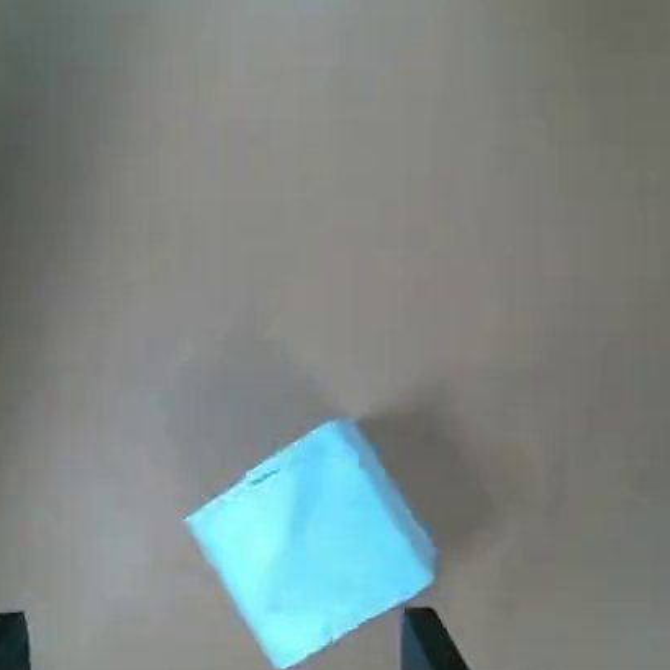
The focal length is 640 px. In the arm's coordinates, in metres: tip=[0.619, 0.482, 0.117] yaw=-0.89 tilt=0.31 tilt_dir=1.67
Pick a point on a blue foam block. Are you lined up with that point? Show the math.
Blue foam block: at (315, 541)
Spot straight below the gripper: (273, 566)
Error right in the picture ≈ 0.013 m
Error up in the picture ≈ 0.009 m
Picture right, in the arm's axes = (cos(yaw), sin(yaw)) = (cos(-0.89), sin(-0.89)) = (0.629, -0.777)
Picture up, in the arm's axes = (-sin(yaw), cos(yaw)) = (0.777, 0.629)
Move = error right * picture right + error up * picture up = 0.013 * (0.629, -0.777) + 0.009 * (0.777, 0.629) = (0.015, -0.004) m
New position = tip + move = (0.619, 0.482) + (0.015, -0.004) = (0.634, 0.478) m
Length of the move = sqrt(0.015^2 + (-0.004)^2) = 0.016 m
Lined up (within 0.02 m)? 0.016 < 0.02, so yes
